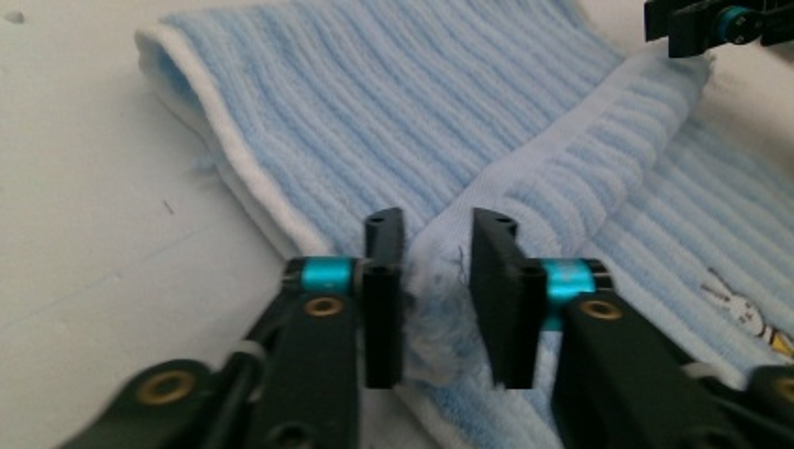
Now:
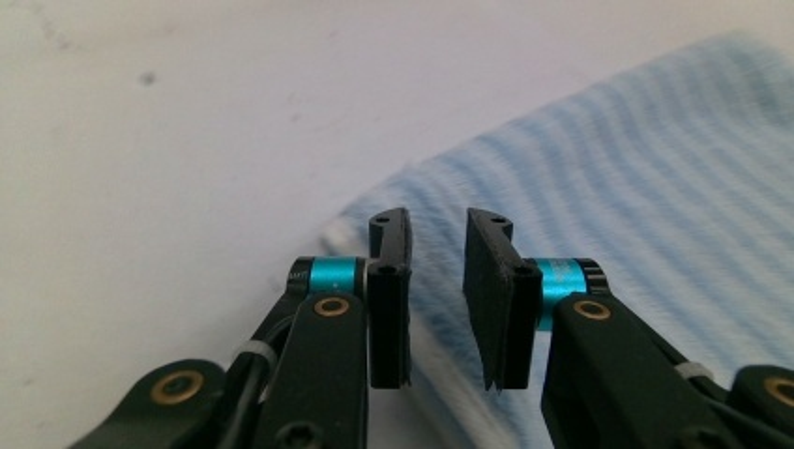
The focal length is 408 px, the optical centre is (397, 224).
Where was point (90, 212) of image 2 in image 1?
out of view
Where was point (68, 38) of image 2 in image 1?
out of view
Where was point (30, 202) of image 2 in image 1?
out of view
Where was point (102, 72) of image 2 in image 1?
out of view
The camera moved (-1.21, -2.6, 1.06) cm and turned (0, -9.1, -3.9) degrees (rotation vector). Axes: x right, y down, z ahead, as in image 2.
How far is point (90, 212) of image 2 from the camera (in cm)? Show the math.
In image 1: out of view, so can't triangulate
Depth ~ 12.1 cm
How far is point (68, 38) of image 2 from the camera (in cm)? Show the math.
In image 1: out of view, so can't triangulate
Depth ~ 15.9 cm
